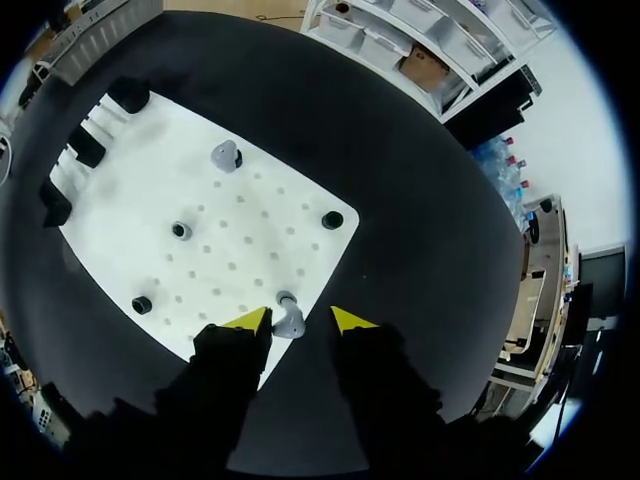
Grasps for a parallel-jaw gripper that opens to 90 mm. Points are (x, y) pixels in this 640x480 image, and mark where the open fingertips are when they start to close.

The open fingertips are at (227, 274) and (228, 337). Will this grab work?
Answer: No

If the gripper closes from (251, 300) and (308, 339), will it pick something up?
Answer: Yes

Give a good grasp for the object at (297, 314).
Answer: [[253, 307], [313, 313]]

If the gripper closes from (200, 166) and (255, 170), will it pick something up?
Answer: Yes

